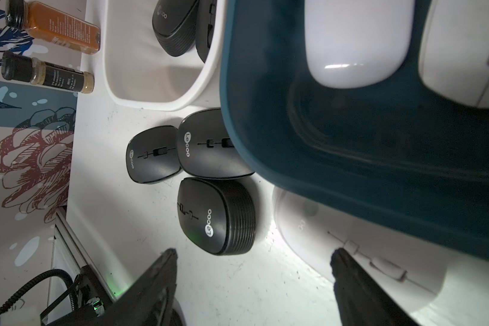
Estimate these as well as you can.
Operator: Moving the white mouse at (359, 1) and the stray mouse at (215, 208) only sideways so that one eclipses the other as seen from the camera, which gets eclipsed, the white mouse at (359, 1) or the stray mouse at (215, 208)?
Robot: the stray mouse
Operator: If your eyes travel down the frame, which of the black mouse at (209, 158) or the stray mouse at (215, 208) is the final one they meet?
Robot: the stray mouse
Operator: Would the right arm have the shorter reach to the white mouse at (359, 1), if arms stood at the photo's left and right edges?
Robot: yes
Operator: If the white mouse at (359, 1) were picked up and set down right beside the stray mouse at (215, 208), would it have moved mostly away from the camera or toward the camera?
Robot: away from the camera
